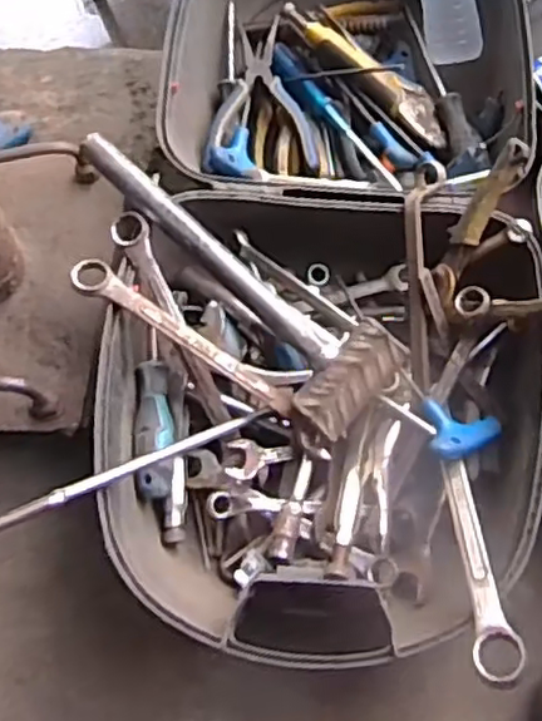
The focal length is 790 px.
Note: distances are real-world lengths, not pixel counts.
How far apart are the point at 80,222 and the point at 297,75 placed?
0.276m

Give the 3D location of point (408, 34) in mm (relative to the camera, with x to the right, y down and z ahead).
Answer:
(157, -375, 856)

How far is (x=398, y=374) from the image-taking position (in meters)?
0.683

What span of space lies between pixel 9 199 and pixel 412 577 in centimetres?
54.2

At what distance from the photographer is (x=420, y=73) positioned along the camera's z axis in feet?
2.825

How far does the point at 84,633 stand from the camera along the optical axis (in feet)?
2.315

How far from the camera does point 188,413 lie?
2.359 ft

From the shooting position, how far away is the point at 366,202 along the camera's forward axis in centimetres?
69.9

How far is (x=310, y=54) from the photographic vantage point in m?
0.851

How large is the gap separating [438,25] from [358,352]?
15.73 inches

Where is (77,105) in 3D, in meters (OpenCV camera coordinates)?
(-0.231, -0.309, 0.951)

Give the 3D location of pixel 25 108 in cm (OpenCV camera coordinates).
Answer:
(-29.0, -30.4, 95.1)

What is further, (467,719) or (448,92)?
(448,92)

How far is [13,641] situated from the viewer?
0.707 m

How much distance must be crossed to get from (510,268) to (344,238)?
17.7 centimetres

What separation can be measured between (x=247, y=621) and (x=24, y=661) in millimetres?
208

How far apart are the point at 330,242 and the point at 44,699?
0.453 metres

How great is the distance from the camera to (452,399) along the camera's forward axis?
69.7 centimetres

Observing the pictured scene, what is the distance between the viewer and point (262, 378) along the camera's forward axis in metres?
0.682

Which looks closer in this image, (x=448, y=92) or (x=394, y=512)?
(x=394, y=512)

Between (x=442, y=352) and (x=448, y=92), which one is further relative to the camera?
(x=448, y=92)
